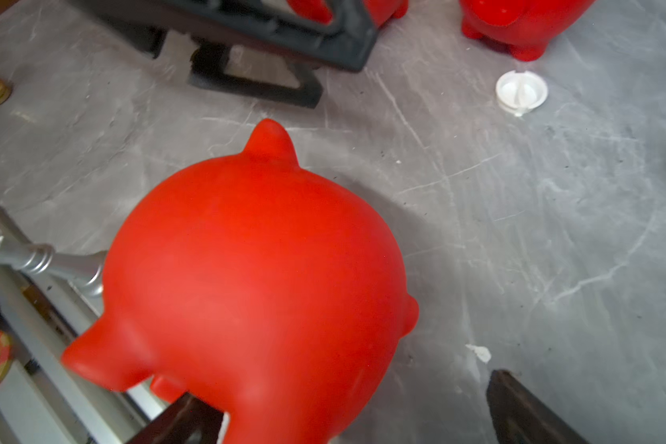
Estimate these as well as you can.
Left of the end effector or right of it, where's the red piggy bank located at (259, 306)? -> left
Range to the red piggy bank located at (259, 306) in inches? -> roughly 2.8 in
